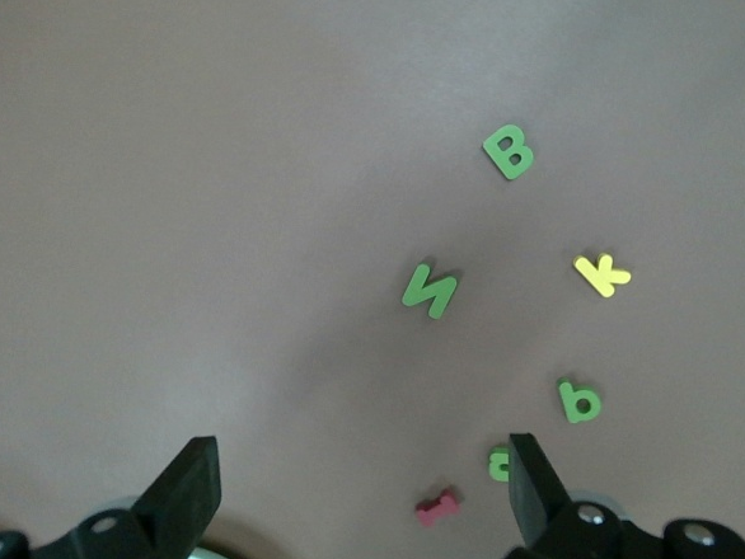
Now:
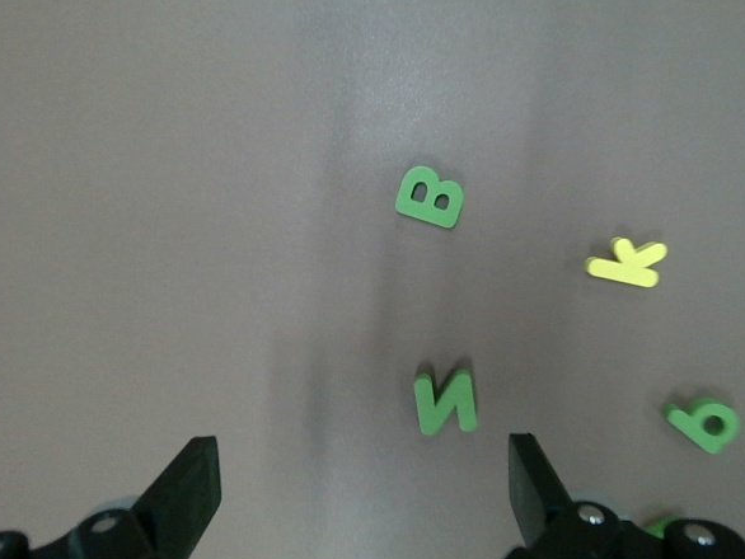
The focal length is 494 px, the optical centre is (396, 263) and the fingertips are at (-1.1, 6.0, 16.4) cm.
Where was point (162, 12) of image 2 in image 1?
out of view
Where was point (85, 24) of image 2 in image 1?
out of view
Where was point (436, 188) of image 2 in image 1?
[517, 148]
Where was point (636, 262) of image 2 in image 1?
[607, 276]
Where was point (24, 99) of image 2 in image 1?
out of view
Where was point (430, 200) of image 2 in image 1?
[508, 153]
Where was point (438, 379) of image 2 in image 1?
[434, 273]
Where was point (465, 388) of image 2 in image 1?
[449, 289]
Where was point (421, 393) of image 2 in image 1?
[418, 275]
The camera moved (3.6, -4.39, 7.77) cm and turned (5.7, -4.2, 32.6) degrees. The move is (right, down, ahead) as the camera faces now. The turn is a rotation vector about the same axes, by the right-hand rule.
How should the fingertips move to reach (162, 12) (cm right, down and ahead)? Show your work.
Match in image 1: out of view, so can't triangulate
Estimated depth ~ 23.6 cm
Right of the camera ~ -11.4 cm
Down from the camera ~ -12.2 cm
Offset = (right, down, depth) - fingertips = (-11.4, -12.2, 23.6) - (-1.1, 6.0, 16.4) = (-10.3, -18.2, 7.2) cm
If I closed now, would that point be between the fingertips? no
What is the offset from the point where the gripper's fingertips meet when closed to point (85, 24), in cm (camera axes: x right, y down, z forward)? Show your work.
Match in image 1: out of view, so can't triangulate
Estimated depth ~ 23.8 cm
Right of the camera ~ -15.2 cm
Down from the camera ~ -11.7 cm
Offset = (right, down, depth) - fingertips = (-15.2, -11.7, 23.8) - (-1.1, 6.0, 16.4) = (-14.1, -17.7, 7.4) cm
If I closed now, would that point be between the fingertips? no
